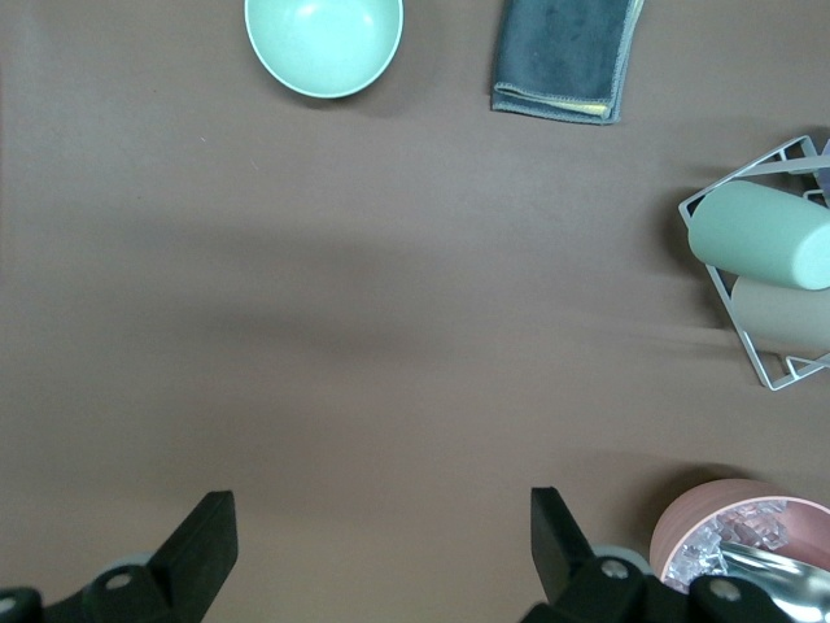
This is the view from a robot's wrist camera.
shift to point the jaws at the pink bowl at (700, 519) - 28.5cm right; 17.3cm down
fingertips to the pink bowl at (700, 519) along approach axis - 29.3cm
